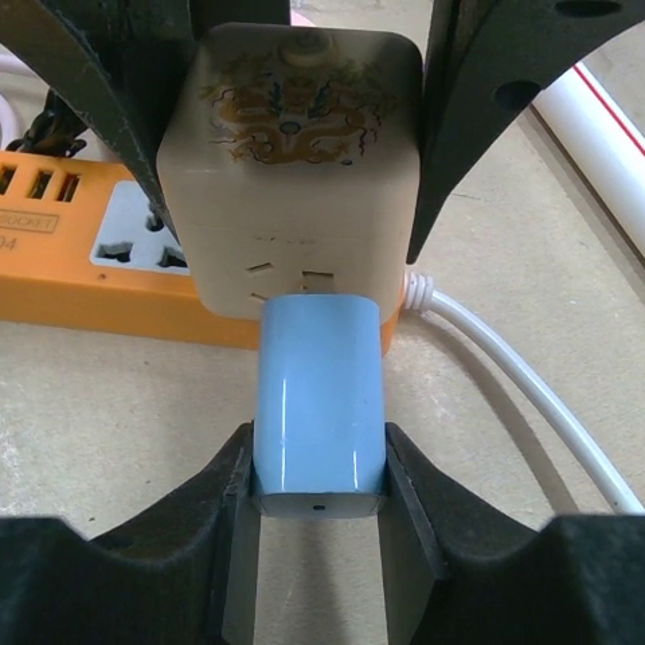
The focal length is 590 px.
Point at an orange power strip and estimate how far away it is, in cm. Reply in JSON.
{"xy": [35, 245], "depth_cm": 18.0}
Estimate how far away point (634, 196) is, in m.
0.219
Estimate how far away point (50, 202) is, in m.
0.187
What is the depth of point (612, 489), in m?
0.179
